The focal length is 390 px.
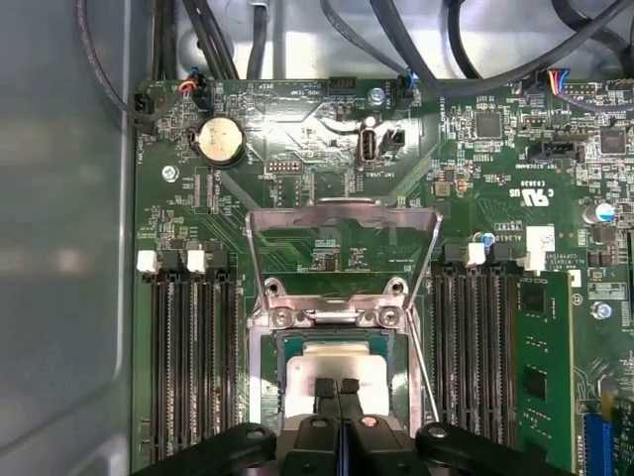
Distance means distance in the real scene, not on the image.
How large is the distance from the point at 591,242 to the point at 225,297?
0.168 m

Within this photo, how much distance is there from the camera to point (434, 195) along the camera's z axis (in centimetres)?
17.8

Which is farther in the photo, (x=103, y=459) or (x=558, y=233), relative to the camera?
(x=558, y=233)

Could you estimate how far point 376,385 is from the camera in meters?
0.165

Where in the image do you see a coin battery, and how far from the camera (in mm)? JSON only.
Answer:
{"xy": [220, 140], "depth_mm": 173}

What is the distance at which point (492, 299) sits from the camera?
0.172 m

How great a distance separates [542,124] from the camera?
0.593 ft

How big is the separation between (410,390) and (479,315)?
45mm

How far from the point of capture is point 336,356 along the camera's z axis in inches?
6.49

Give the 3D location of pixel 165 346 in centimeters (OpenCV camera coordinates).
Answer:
(-6.5, 4.6, 17.2)

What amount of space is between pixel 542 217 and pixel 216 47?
0.175m

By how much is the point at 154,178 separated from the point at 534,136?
0.577 ft

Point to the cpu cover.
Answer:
[341,210]

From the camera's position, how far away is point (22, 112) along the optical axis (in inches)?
4.38

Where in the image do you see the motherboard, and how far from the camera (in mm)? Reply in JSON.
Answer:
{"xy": [476, 188], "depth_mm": 179}

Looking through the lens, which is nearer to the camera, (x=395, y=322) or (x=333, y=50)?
(x=395, y=322)

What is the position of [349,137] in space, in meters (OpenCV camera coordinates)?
(0.016, -0.048, 0.180)

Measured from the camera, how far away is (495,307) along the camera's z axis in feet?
0.564

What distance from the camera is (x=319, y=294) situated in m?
0.176
